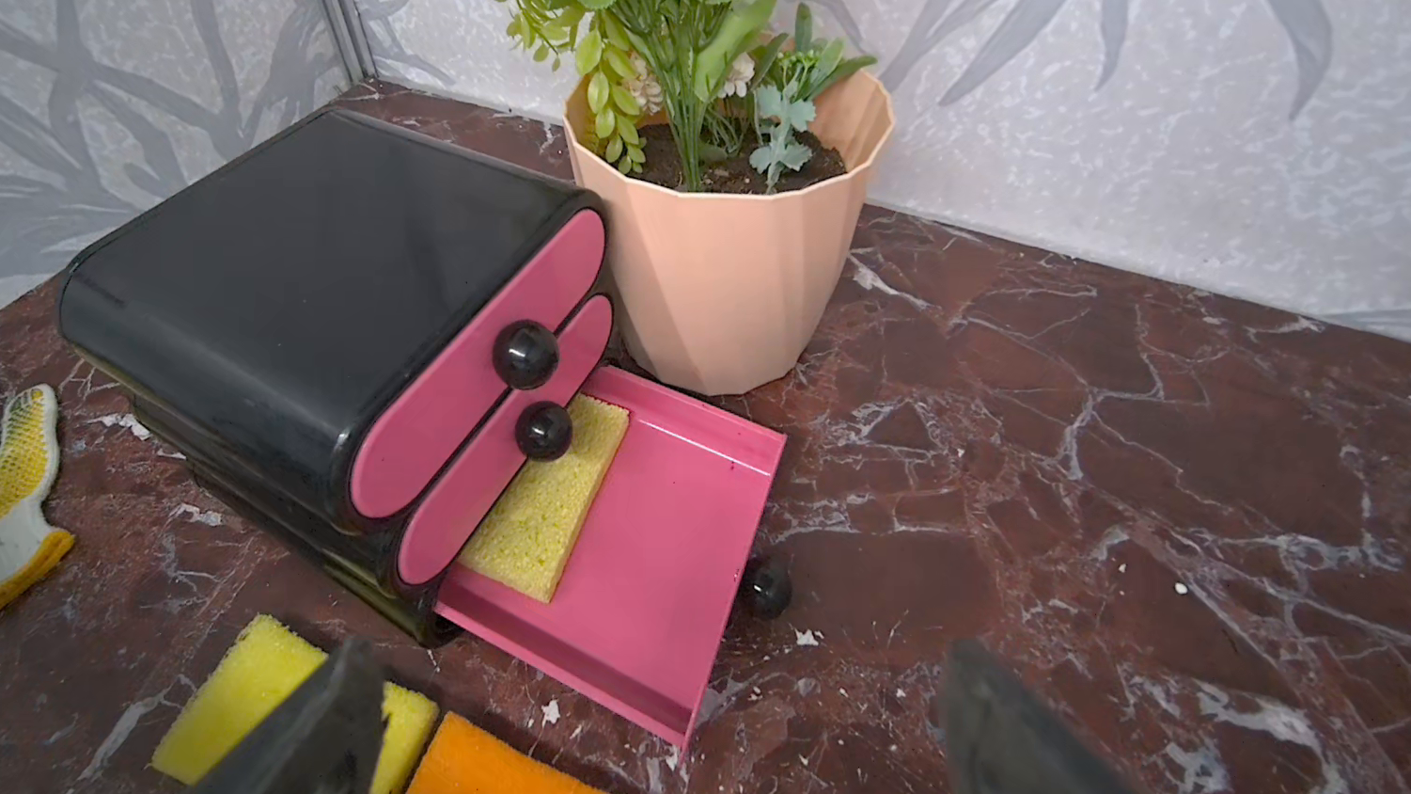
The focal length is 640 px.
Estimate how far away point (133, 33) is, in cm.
63.5
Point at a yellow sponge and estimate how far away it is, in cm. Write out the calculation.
Location: (521, 544)
Edges: (503, 583), (587, 397)
Apparent size = √((587 − 503)² + (583 − 397)²) = 204 px
Real size ≈ 11.8 cm
Depth = focal length × real size / apparent size = 640 × 11.8 / 204 = 37.0 cm
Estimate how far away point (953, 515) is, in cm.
40.0
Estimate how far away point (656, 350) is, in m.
0.435
